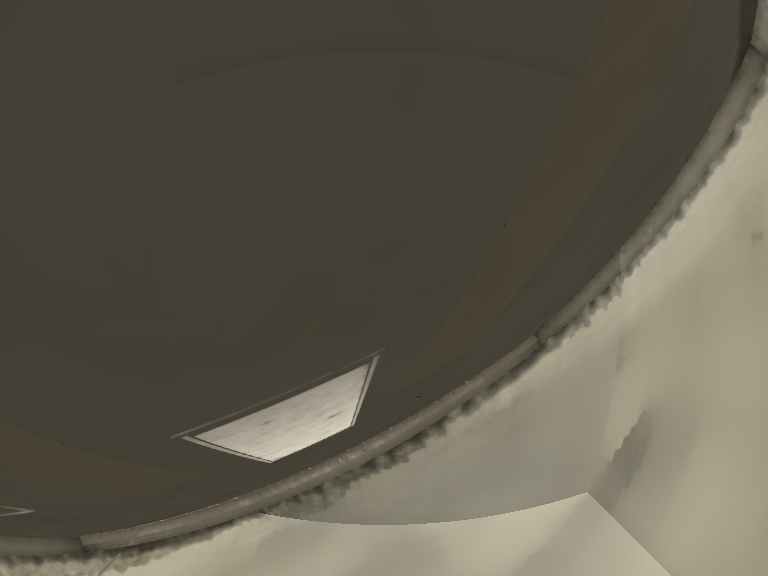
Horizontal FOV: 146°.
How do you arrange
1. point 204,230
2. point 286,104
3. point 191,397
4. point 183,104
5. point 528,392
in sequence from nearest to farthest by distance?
point 183,104 → point 286,104 → point 204,230 → point 528,392 → point 191,397

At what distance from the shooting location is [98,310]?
0.309 ft

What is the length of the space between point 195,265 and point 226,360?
9.7 centimetres

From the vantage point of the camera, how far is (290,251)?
14.3 centimetres

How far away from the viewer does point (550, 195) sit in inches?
10.11

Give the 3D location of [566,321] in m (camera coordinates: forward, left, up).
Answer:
(2.086, -1.449, -0.266)

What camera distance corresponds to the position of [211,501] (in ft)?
3.281

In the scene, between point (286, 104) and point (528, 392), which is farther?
point (528, 392)

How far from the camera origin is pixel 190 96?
2.51 inches

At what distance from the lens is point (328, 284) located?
0.183 metres

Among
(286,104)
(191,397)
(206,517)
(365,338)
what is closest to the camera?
(286,104)

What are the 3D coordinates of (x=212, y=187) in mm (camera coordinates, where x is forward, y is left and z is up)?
(93, 62, 36)

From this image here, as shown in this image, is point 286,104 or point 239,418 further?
point 239,418

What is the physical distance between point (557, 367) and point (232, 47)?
0.758ft

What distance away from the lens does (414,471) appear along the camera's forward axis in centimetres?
15.0

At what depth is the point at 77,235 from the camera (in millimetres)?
67

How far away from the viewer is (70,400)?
113mm

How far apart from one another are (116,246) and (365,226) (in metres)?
0.121

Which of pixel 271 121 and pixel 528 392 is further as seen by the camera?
pixel 528 392

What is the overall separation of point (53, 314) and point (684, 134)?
3.666ft

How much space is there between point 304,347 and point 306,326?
33mm

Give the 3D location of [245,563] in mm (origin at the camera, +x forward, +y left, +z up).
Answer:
(74, 54, -108)

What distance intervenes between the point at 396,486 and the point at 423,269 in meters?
0.158
